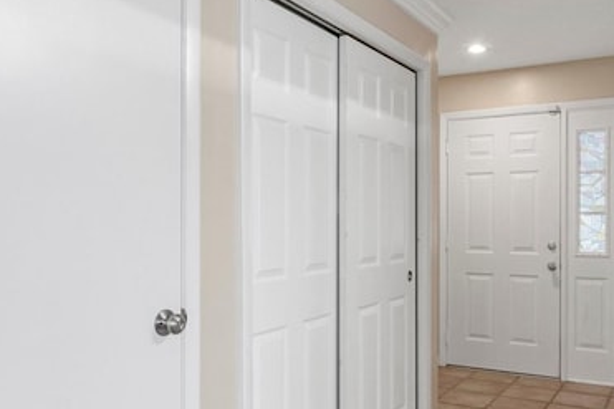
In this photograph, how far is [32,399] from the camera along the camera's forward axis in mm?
1438

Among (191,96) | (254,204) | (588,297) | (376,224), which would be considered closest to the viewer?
(191,96)

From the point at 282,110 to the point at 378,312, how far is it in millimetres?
1161

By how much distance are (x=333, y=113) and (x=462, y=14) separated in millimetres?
1321

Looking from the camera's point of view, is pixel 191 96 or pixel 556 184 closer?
pixel 191 96

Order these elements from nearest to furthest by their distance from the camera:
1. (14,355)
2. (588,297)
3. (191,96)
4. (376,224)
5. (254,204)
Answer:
(14,355)
(191,96)
(254,204)
(376,224)
(588,297)

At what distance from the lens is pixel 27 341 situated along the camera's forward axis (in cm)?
143

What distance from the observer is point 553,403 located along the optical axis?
3906 millimetres

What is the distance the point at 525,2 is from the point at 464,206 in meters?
1.97

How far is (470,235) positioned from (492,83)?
122 cm

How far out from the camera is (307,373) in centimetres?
253

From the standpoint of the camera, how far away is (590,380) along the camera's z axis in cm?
434

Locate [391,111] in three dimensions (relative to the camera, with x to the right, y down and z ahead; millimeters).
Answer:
(430, -468, 3101)

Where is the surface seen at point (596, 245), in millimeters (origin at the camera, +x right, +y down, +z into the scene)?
(2131, 305, 4352)

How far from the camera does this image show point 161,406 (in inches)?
68.6

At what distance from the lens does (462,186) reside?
16.1 feet

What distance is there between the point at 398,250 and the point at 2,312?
6.91 ft

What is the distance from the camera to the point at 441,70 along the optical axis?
190 inches

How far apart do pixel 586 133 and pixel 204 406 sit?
3624mm

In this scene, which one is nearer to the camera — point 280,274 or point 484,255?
point 280,274

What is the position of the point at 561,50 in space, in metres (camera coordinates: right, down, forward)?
(1.79, -1.08, 4.19)

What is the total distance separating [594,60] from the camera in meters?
4.36

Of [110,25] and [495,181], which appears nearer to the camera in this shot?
[110,25]
